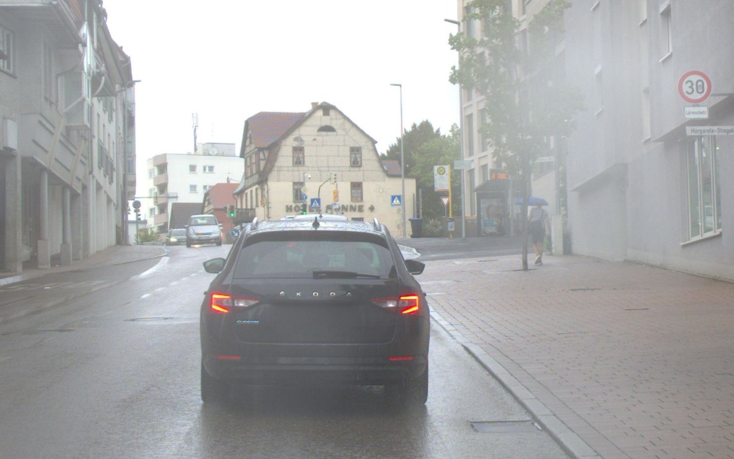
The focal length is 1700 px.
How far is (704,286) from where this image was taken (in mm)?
31104

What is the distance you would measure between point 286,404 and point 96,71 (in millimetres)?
44115

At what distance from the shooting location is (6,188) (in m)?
47.1

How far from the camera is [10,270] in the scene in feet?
154

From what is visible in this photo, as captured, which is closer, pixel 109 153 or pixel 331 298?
pixel 331 298

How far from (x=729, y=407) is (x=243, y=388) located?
3.60 metres

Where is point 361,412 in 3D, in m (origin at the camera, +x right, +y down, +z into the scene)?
(-0.04, 1.30, 12.23)

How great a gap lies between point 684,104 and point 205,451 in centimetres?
2588

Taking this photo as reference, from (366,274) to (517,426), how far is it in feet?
5.50

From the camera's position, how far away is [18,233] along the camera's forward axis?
56964 mm

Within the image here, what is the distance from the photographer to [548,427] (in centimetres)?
1233

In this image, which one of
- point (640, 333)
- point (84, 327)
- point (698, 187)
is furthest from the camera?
point (698, 187)

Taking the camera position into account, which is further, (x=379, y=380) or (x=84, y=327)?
(x=84, y=327)

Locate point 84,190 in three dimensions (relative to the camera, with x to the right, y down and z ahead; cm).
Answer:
(-968, -134, 5835)

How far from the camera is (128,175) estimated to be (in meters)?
76.5

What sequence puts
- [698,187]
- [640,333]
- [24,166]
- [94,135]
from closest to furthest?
[640,333] < [698,187] < [24,166] < [94,135]

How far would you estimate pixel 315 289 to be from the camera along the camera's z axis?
12.2 meters

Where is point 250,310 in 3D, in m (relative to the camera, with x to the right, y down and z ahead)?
(-0.83, 0.57, 12.18)

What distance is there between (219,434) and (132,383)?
139 inches

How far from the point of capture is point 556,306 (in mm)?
27673

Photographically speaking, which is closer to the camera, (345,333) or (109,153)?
(345,333)

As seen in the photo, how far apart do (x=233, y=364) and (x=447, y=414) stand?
1.60 m

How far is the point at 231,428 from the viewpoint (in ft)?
40.0
